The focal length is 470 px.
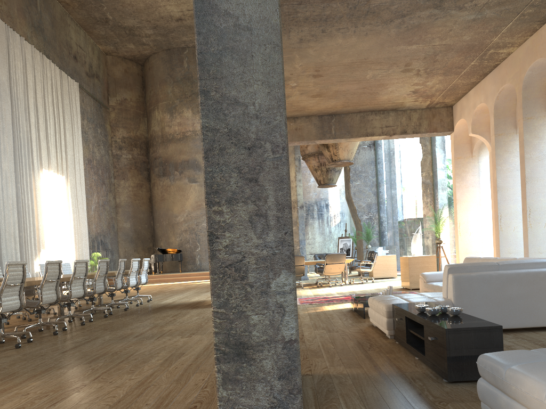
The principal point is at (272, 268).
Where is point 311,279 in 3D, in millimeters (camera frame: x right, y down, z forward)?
(1342, 419, 16267)

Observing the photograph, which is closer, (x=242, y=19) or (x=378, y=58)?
(x=242, y=19)

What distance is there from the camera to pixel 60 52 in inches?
737

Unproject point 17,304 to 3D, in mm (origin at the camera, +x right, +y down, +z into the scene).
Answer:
(-3153, 451, 5778)

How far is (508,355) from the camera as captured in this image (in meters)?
2.29

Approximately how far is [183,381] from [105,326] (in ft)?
12.9

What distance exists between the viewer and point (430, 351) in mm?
3446

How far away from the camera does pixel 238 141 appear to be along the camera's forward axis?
241cm

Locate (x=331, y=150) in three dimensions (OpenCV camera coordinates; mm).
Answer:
(1804, -3581, 14348)

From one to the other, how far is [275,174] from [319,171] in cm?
1702

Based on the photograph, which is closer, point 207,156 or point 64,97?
point 207,156

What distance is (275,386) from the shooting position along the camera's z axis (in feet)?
8.00

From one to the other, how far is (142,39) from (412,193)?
63.9ft

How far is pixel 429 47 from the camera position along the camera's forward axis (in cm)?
690

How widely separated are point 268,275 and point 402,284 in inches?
344

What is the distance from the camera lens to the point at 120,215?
24019 millimetres

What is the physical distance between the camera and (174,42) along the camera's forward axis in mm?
22846

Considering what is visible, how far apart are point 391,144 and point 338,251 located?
10.8 meters

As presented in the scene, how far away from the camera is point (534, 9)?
595cm

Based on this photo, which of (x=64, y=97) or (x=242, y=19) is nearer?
(x=242, y=19)

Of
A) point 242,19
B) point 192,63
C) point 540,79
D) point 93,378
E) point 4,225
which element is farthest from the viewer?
point 192,63

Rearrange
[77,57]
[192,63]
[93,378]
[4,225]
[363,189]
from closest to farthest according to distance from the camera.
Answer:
1. [93,378]
2. [4,225]
3. [363,189]
4. [77,57]
5. [192,63]

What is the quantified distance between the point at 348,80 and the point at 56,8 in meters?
16.1
